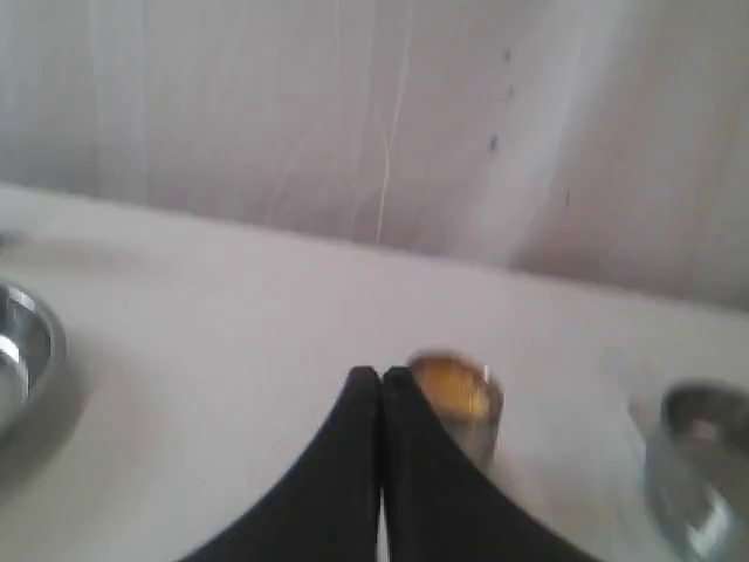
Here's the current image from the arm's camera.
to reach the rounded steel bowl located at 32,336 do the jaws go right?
no
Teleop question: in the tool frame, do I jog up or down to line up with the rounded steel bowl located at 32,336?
down
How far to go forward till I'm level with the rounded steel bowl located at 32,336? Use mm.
279mm
